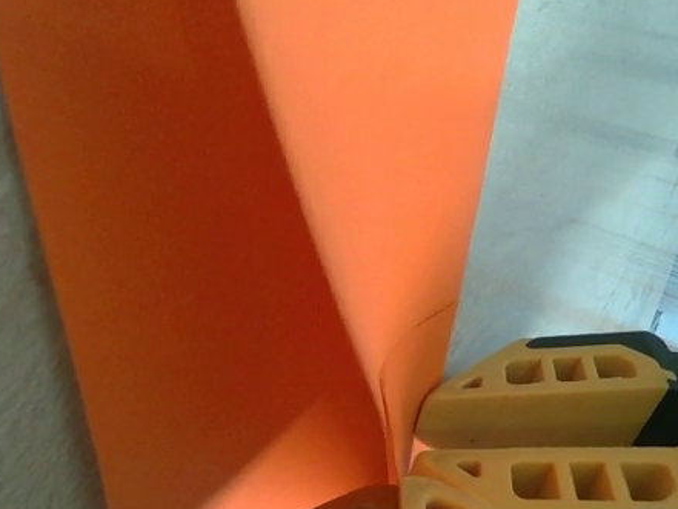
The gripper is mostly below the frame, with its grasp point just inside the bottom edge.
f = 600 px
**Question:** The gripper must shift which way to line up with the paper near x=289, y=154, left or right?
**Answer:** left

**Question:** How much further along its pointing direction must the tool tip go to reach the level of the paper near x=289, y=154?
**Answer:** 0.012 m

